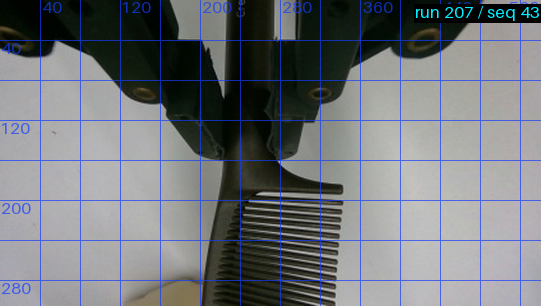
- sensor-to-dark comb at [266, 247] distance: 8 cm
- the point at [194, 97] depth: 7 cm
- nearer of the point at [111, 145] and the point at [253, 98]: The point at [253, 98]
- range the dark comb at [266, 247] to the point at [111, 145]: 14 cm
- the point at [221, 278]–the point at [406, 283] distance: 16 cm
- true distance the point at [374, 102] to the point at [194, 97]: 12 cm
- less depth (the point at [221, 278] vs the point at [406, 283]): The point at [221, 278]
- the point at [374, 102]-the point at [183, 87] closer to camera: The point at [183, 87]
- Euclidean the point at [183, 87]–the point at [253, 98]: 2 cm
